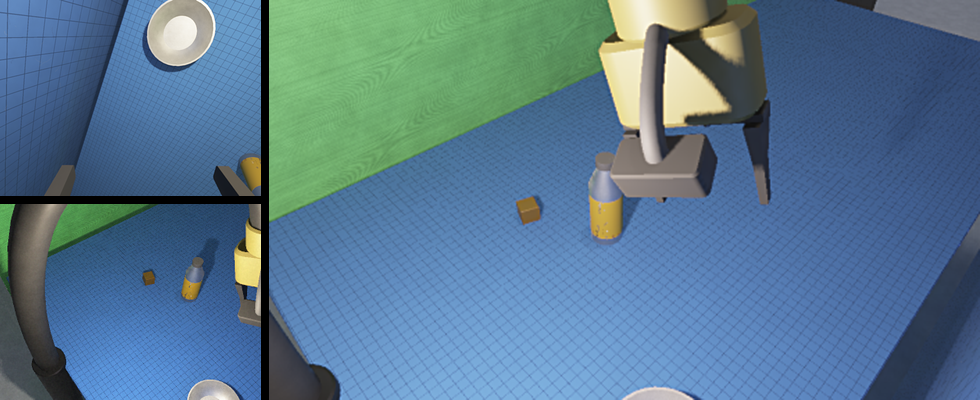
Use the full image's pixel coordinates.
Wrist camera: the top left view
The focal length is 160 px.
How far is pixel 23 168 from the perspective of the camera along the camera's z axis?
434 mm

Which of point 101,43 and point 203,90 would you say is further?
point 101,43

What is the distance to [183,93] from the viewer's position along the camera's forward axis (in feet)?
1.330

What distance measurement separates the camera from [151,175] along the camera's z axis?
0.527 m

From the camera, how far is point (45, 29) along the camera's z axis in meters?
0.292

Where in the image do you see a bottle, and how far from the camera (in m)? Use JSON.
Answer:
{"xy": [259, 176], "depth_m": 0.343}

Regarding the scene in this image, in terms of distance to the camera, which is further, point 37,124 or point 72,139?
point 72,139

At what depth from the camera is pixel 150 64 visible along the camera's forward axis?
0.406 m

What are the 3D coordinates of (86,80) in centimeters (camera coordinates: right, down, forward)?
(-14.8, -5.9, 54.8)

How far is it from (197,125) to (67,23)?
15.18 inches

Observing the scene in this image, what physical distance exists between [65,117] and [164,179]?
373 millimetres

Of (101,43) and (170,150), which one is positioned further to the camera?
(101,43)

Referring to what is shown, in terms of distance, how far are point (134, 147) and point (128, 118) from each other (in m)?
0.100

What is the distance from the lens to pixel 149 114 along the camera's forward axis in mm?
454

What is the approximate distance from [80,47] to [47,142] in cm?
30.1

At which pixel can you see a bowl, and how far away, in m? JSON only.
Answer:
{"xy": [181, 31], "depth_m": 0.357}

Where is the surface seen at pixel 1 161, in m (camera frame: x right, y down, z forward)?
(-0.277, 0.136, 0.345)

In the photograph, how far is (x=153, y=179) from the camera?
20.83 inches

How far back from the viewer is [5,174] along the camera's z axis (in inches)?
14.82
